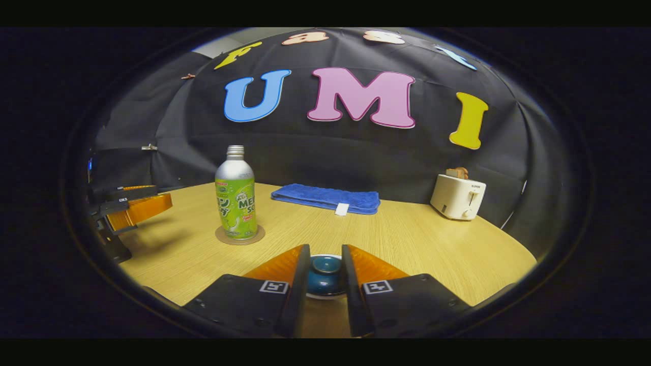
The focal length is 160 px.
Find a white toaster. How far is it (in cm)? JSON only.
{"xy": [457, 196], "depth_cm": 38.8}
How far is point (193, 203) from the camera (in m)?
0.360
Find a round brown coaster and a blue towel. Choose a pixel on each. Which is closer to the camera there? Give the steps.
Round brown coaster: pixel (220, 233), depth: about 25.0 cm
Blue towel: pixel (297, 193), depth: about 54.5 cm
Depths: 25.0 < 54.5
Answer: round brown coaster
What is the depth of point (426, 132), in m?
0.474
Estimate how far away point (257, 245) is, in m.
0.241
